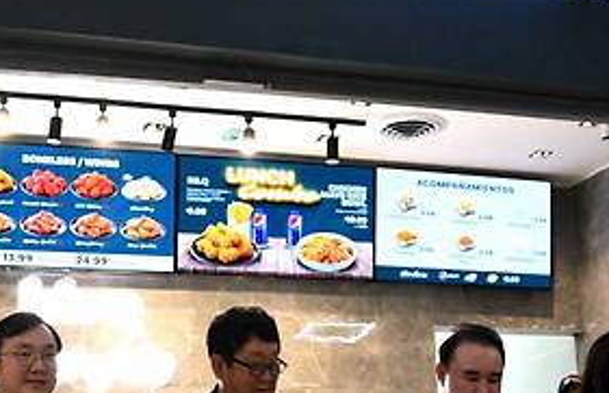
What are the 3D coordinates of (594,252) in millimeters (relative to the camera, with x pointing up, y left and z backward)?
(-396, -1987, -7825)

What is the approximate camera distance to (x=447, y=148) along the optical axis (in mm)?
7242

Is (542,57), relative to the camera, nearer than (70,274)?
Yes

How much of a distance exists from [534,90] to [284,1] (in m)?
1.33

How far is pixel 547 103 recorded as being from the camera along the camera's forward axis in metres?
5.67

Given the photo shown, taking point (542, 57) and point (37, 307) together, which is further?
point (37, 307)

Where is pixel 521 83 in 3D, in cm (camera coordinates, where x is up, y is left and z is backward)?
(54, -103, -547)

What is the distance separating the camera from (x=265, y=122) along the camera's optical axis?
6.62 m

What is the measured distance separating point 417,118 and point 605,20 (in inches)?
50.5

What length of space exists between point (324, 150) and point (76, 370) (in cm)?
214

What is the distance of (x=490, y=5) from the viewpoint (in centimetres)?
552

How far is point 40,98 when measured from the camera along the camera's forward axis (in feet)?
19.5

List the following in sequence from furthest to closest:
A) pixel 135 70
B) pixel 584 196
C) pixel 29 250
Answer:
pixel 584 196
pixel 29 250
pixel 135 70

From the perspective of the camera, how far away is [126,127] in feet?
21.5

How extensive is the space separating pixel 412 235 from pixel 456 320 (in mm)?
786

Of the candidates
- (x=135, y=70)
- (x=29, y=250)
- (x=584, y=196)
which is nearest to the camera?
(x=135, y=70)

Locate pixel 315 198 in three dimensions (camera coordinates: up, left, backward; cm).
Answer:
(-2, -7, -724)

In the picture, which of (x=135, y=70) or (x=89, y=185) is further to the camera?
(x=89, y=185)

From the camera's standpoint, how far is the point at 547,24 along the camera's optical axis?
18.4 ft

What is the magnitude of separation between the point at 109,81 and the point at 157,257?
77.9 inches

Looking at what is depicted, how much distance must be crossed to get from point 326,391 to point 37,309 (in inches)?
79.3

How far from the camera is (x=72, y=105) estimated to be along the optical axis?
20.2ft

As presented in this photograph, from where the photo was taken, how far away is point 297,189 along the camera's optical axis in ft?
23.6
